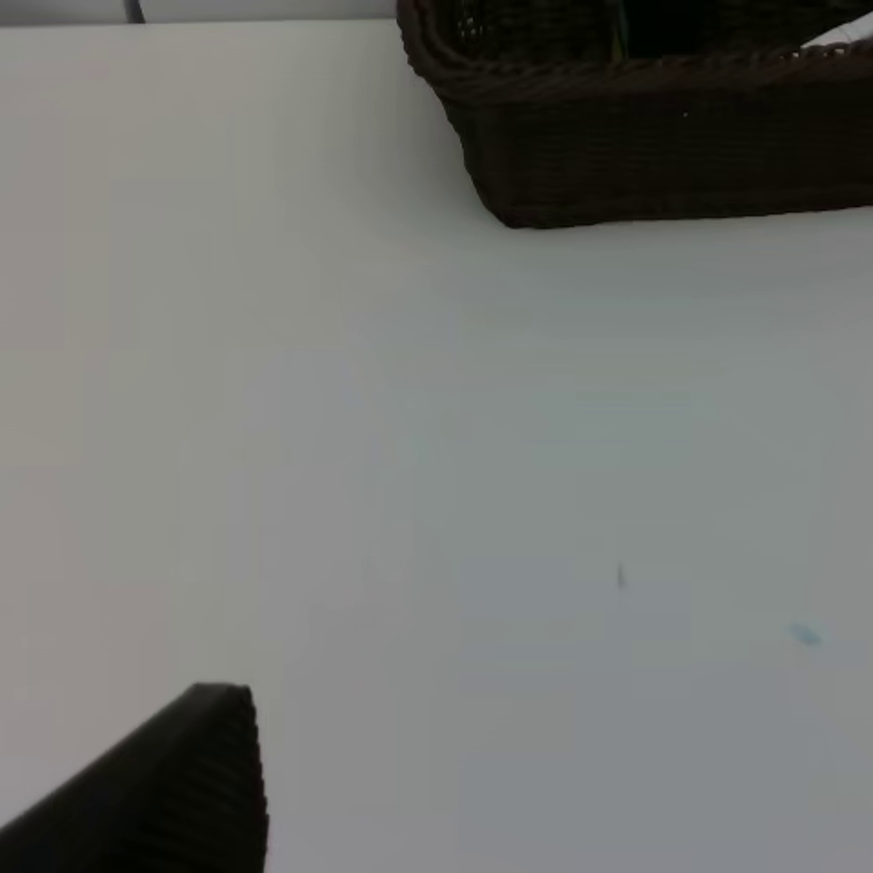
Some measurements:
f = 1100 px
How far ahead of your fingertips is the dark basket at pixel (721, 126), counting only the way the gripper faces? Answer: 39.7 cm
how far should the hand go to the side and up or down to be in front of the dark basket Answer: 5.8 cm to the right, 1.4 cm up
